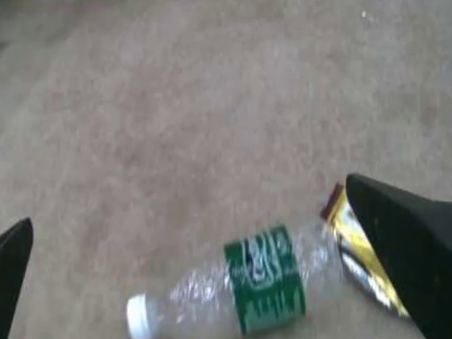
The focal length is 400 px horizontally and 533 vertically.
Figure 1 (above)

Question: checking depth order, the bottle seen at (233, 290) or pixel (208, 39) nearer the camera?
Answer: The bottle seen at (233, 290).

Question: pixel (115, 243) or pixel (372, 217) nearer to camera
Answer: Pixel (372, 217).

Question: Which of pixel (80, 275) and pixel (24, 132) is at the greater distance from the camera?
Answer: Pixel (24, 132).

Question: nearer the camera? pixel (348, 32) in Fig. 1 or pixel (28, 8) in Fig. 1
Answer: Pixel (348, 32) in Fig. 1.

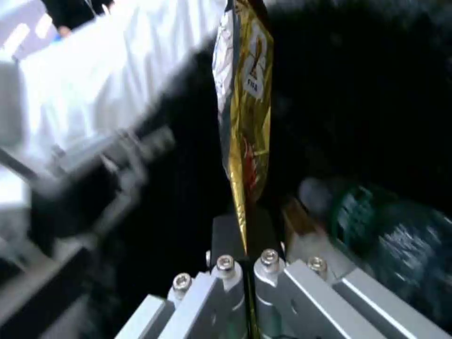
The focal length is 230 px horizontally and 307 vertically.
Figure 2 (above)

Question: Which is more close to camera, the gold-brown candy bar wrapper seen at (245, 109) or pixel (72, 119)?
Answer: The gold-brown candy bar wrapper seen at (245, 109).

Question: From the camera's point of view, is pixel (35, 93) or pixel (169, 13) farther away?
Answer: Pixel (169, 13).

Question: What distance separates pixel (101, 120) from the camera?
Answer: 44.6 centimetres.

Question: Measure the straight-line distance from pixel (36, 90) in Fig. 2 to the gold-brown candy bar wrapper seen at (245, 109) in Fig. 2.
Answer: 47.8 centimetres.

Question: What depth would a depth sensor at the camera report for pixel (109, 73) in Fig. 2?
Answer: 45.2 centimetres.

